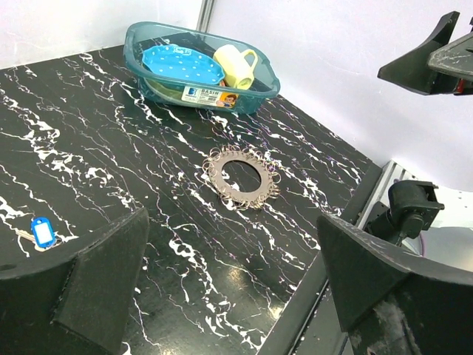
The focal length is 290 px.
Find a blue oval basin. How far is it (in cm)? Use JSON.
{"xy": [171, 61], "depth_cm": 70.9}
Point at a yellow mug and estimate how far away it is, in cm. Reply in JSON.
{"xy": [239, 72], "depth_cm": 73.1}
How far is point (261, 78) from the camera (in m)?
0.778
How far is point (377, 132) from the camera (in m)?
0.801
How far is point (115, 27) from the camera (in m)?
0.719
